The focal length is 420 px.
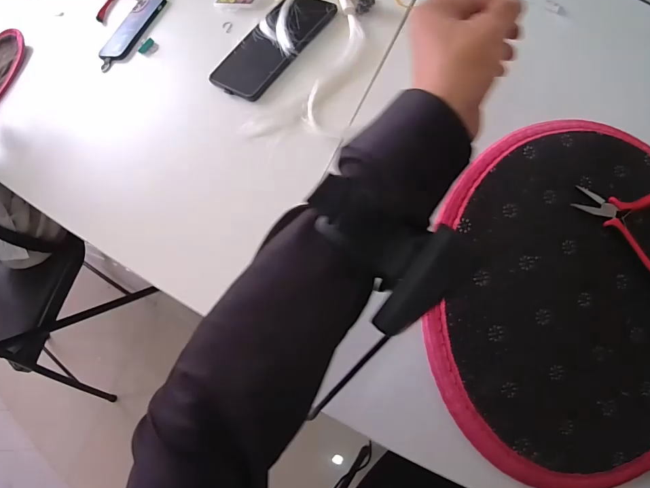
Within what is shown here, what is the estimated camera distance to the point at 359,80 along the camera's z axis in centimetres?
39.7

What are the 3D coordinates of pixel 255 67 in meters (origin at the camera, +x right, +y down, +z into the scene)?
(-0.072, -0.197, 0.430)

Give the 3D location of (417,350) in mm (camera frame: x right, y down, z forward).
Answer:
(71, 79, 301)

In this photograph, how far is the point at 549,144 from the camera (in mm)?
320

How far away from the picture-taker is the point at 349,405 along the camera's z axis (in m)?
0.296

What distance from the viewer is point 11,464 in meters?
0.953

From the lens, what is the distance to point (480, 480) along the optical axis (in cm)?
25.3

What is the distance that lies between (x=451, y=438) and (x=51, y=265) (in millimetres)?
967

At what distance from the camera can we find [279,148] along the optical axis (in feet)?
1.292

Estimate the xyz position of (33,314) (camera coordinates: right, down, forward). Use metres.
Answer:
(-0.732, 0.181, 0.859)

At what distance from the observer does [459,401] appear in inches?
10.80

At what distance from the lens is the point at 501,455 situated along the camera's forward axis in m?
0.253

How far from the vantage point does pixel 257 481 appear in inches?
7.97
